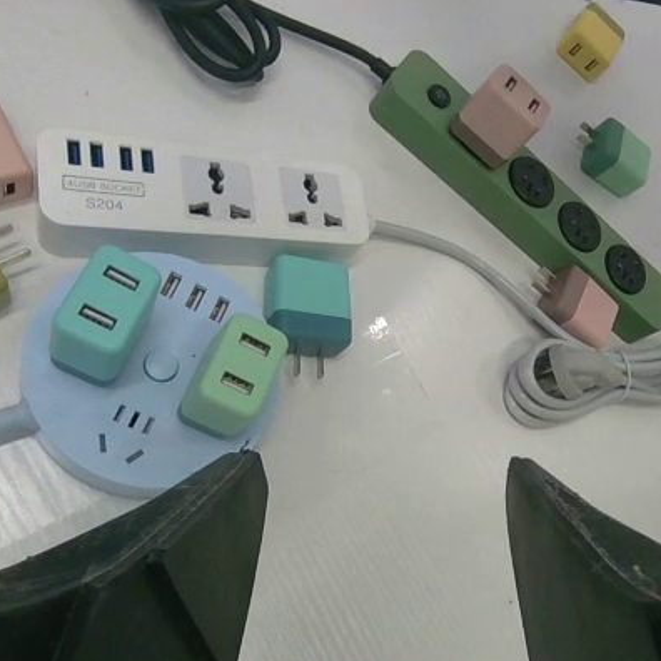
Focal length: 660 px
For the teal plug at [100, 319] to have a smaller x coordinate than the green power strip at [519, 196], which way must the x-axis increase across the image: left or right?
right
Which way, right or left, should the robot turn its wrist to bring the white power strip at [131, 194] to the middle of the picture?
left
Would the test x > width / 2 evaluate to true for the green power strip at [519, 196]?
yes
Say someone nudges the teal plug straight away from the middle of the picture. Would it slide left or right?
left
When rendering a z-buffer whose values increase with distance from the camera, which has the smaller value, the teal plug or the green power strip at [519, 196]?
the teal plug
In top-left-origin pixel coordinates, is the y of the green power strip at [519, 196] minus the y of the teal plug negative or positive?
negative
